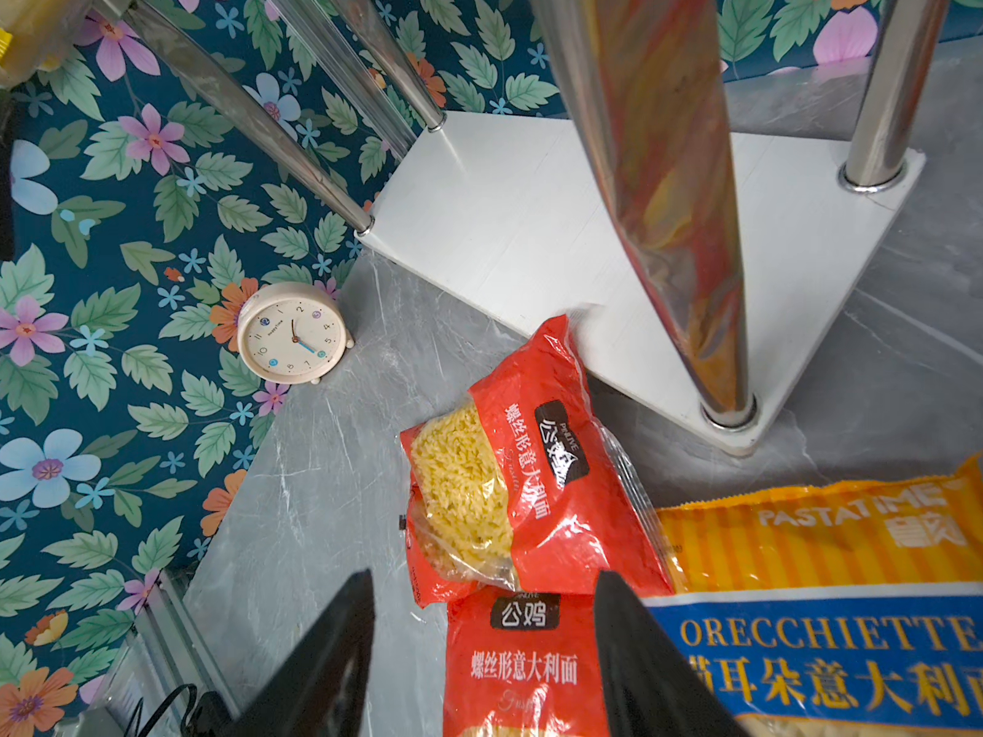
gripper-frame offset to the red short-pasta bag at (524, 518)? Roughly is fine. 0.03 m to the right, 0.13 m down, 0.14 m forward
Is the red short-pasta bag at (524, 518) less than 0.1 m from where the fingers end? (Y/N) N
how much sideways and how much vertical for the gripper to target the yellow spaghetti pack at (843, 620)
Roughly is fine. 0.17 m to the right, 0.10 m down
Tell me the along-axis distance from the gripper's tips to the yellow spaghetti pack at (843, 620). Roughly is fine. 0.06 m
